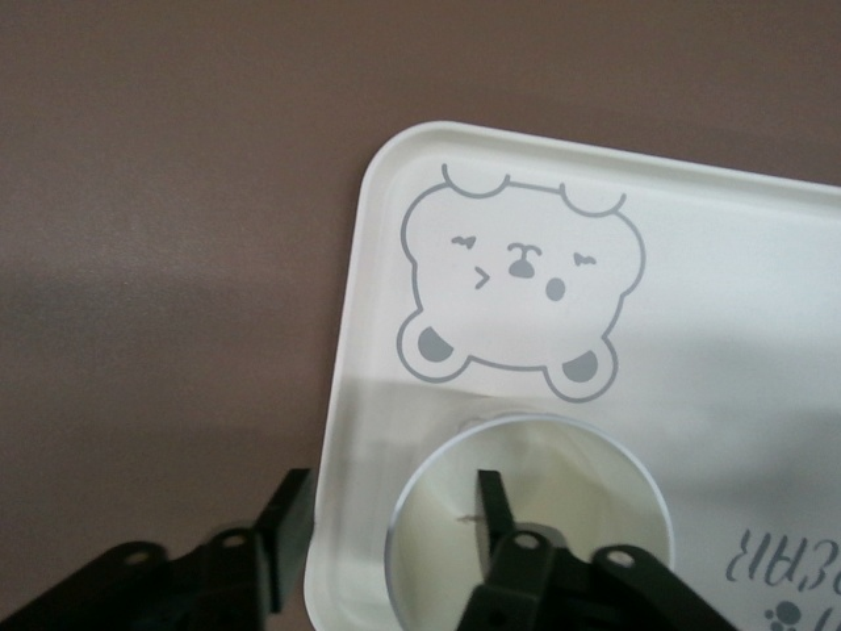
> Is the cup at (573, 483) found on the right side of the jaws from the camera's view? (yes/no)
yes
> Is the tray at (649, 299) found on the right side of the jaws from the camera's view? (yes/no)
yes
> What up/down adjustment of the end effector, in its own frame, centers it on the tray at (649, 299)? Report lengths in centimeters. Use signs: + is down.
-6.7
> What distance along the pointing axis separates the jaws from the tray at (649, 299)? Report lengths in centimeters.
5.9
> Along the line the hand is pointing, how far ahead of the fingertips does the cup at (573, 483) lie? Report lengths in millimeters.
39
